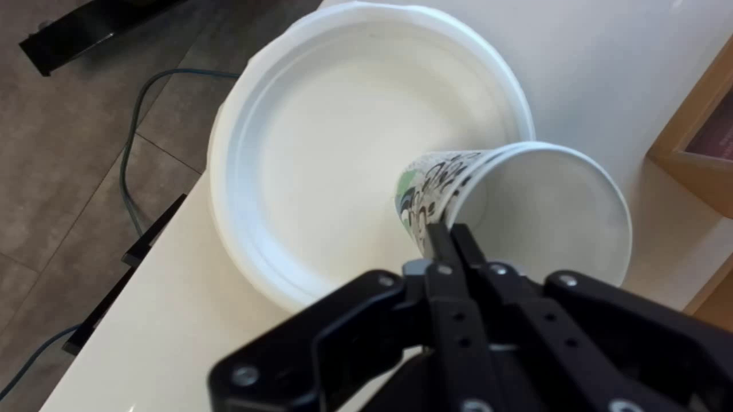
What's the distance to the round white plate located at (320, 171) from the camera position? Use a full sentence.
Relative to the camera, the round white plate located at (320, 171) sits at a depth of 29.2 centimetres.
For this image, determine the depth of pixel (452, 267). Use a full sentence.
From where the picture was taken, pixel (452, 267) is about 12.9 centimetres away.
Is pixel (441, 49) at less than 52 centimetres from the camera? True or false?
true
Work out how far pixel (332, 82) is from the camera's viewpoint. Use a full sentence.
The estimated depth of pixel (332, 82) from the camera is 27.4 centimetres.
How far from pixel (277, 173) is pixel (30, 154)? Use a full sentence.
The actual distance between pixel (30, 154) and pixel (277, 173) is close to 107.8 centimetres.
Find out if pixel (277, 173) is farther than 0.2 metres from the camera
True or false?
true
